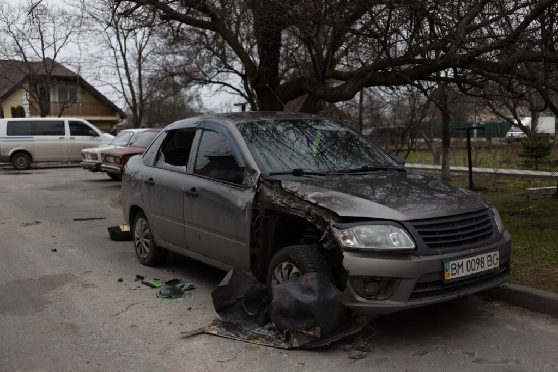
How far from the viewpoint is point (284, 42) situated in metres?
15.2

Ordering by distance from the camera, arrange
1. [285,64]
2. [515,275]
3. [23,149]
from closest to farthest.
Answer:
1. [515,275]
2. [285,64]
3. [23,149]

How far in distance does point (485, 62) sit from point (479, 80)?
127 centimetres

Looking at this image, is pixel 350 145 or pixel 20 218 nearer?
pixel 350 145

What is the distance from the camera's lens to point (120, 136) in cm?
1909

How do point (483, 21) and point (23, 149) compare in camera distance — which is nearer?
point (483, 21)

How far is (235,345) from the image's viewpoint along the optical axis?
15.2ft

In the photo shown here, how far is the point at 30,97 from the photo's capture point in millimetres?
41375

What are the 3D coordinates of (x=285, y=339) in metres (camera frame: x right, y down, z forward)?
(0.05, 1.15, 4.53)

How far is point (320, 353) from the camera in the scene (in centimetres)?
442

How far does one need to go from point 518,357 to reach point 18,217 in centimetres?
969

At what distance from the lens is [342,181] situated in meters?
5.08

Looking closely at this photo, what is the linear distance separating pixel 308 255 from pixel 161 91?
966 inches

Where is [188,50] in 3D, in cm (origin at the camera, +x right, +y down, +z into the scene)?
(-318, -475, 2108)

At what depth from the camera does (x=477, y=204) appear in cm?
486

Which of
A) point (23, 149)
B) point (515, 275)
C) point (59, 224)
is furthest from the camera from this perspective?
point (23, 149)

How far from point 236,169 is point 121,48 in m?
35.1

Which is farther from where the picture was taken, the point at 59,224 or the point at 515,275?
the point at 59,224

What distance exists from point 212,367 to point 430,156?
26945 mm

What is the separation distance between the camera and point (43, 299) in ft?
19.4

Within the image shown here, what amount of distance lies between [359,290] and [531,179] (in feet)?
40.0

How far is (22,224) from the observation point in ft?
34.3

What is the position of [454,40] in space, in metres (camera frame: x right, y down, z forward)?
(2.60, -2.15, 8.88)
